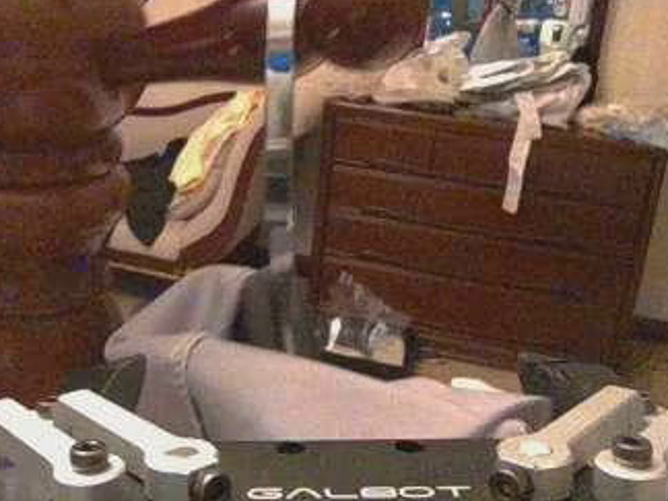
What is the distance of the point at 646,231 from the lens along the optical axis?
2829 mm

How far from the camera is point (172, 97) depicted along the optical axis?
11.425 feet

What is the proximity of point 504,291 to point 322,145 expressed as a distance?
2.775ft

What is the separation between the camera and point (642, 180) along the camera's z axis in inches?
109.15

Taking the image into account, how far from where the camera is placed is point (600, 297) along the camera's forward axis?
9.654 feet

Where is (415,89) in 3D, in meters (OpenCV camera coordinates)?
(0.290, -0.578, 2.893)

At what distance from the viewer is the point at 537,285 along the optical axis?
9.743 ft

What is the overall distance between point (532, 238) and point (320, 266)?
78.9cm

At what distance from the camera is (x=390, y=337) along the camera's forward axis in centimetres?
300.7

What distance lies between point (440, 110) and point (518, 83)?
0.285 m

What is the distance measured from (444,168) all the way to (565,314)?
68.8cm

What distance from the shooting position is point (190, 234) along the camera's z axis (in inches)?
114.81

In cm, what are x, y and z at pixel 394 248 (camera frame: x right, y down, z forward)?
(22.2, -1.1, 304.0)

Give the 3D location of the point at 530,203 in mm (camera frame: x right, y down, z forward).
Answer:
(685, -169, 2876)

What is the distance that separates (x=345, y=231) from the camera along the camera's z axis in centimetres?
306.4

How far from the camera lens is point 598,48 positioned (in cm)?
310.0

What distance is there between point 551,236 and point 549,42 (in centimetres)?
78.8

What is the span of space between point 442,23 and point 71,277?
2.999 m

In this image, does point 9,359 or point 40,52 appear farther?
point 9,359
